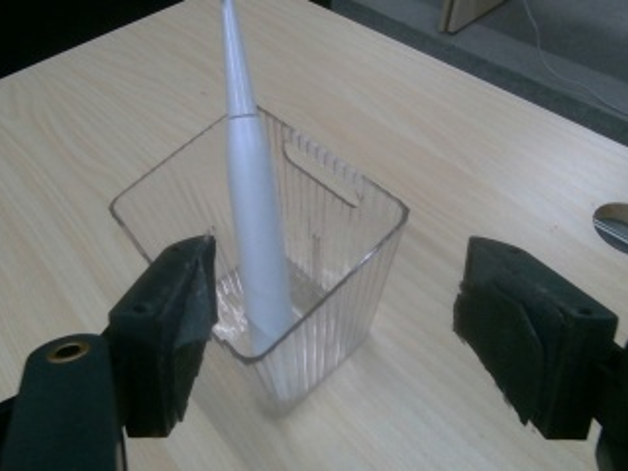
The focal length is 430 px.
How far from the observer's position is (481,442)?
229 millimetres

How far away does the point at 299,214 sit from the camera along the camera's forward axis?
0.821ft

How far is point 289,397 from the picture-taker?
21.7 centimetres

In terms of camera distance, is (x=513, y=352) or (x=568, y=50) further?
(x=568, y=50)

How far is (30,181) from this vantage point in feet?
1.165

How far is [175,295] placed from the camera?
0.073m

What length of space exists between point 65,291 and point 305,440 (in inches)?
7.58

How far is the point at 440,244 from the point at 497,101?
182 mm

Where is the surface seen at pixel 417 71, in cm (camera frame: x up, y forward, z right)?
(16.5, 43.2, 10.3)

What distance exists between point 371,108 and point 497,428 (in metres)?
0.281

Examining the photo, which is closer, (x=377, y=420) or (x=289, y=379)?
(x=289, y=379)

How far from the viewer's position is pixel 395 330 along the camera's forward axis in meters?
0.268

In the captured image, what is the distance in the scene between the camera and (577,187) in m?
0.336

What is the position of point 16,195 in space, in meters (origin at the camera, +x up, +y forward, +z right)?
(0.034, 0.345, -0.249)

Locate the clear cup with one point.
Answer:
[346, 256]

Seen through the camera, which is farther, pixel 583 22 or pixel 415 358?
pixel 583 22

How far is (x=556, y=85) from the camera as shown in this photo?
1.412 metres

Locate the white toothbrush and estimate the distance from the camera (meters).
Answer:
(252, 214), 0.210 meters

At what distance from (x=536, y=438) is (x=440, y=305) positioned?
8.8 centimetres
